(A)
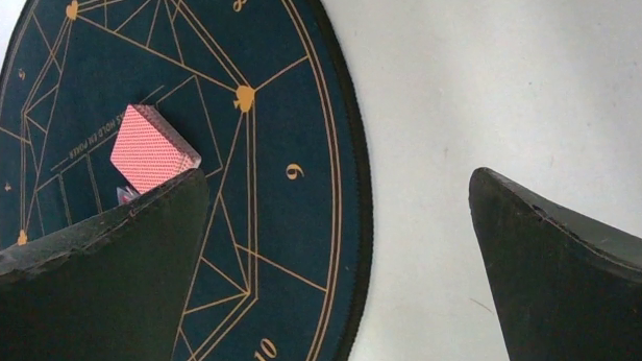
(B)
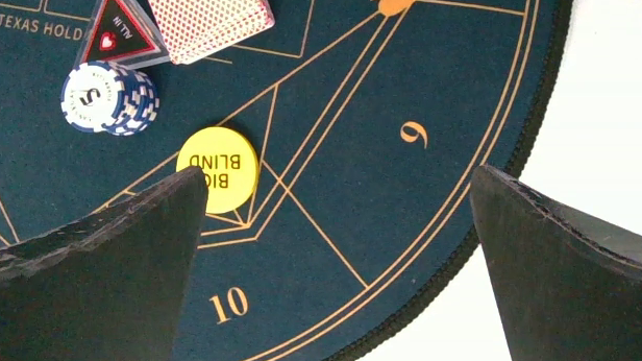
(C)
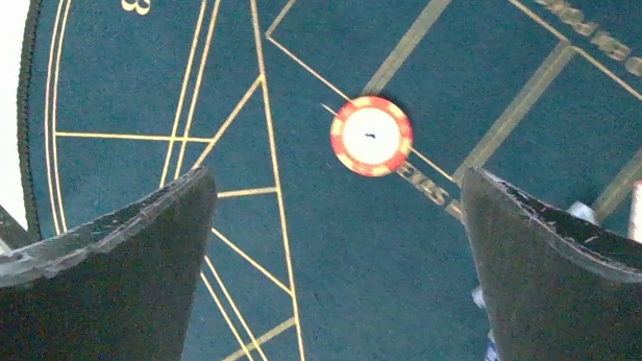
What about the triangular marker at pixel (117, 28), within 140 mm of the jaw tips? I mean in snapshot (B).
No.
